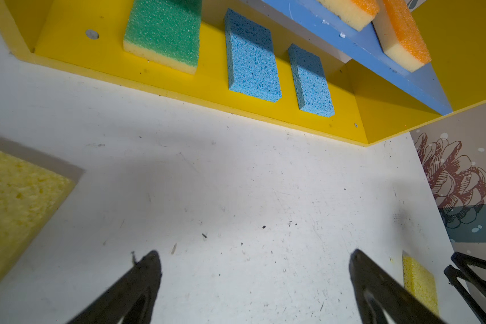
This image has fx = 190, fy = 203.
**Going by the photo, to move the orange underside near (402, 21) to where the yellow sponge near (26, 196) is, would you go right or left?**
Left.

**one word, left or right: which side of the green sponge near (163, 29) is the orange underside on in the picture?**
Right.

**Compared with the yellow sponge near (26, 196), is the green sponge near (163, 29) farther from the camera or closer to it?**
Farther.

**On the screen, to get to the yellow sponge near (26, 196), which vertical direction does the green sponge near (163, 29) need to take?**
Down.

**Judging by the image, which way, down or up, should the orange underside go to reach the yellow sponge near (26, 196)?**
Down.

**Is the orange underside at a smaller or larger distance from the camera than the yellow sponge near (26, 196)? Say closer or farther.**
Farther.

